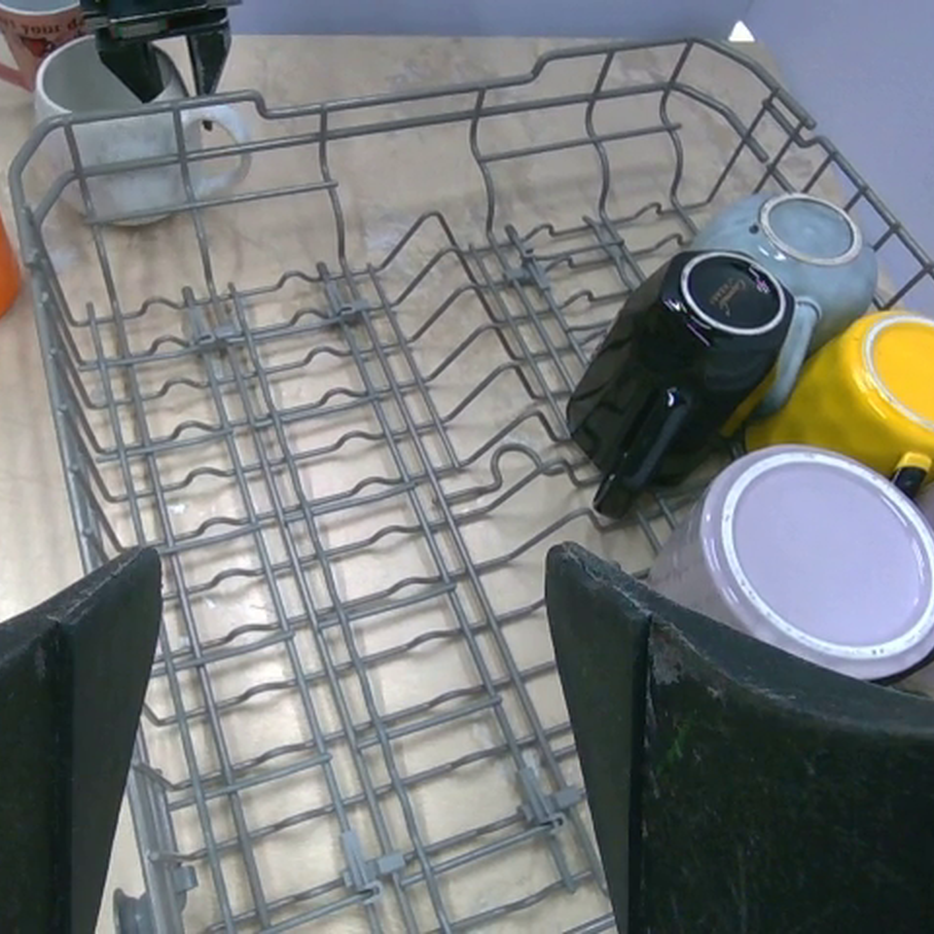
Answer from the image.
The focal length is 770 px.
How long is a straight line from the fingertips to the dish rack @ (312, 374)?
approximately 304 millimeters

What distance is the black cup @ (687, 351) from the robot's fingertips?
approximately 246 millimeters

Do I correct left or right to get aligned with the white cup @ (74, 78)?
left

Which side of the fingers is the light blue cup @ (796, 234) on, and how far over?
right 229 millimeters

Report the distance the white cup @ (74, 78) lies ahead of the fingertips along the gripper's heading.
approximately 387 millimeters

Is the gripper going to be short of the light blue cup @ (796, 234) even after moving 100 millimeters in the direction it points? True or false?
true

